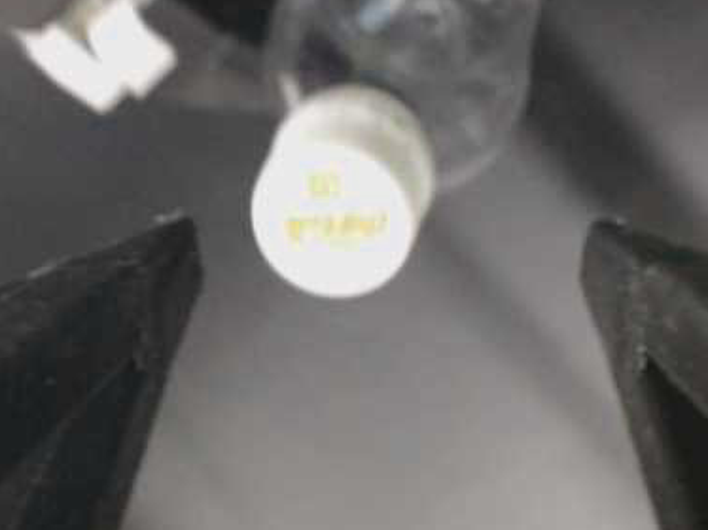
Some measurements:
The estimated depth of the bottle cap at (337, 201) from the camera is 22.6 cm.
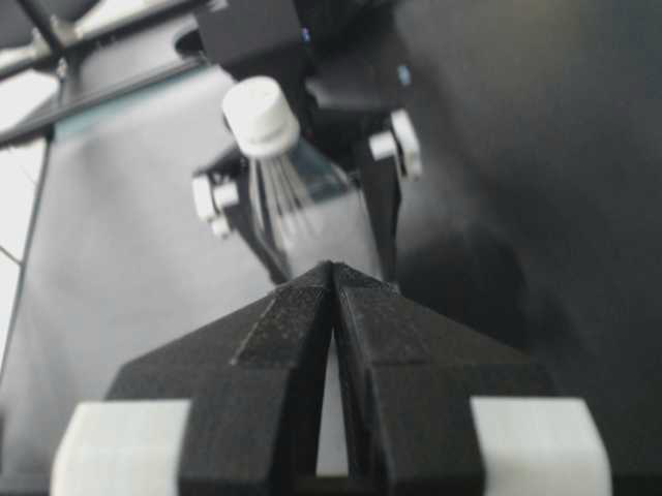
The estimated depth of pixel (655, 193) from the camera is 45.7 cm.
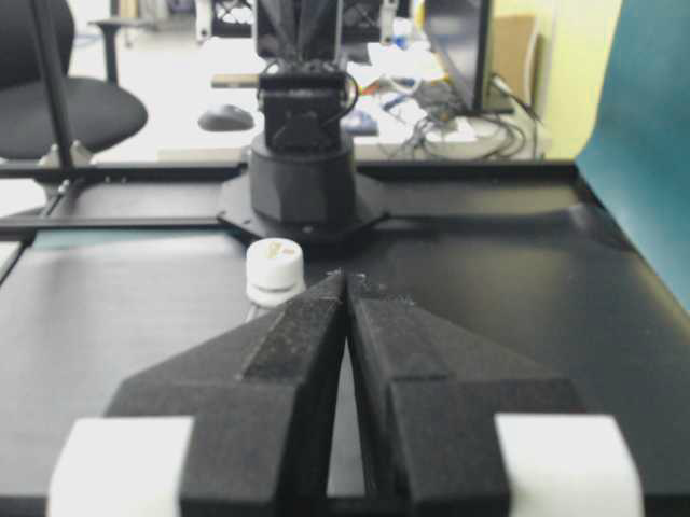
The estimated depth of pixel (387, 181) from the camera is 90.6 cm.
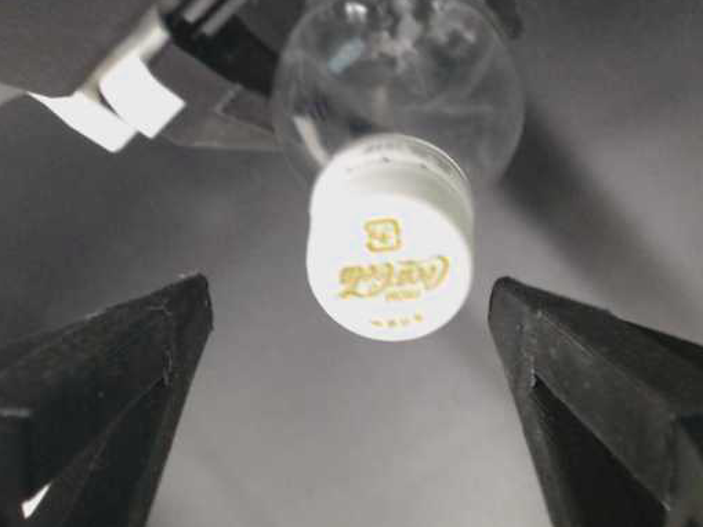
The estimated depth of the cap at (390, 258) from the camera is 16.1 cm.
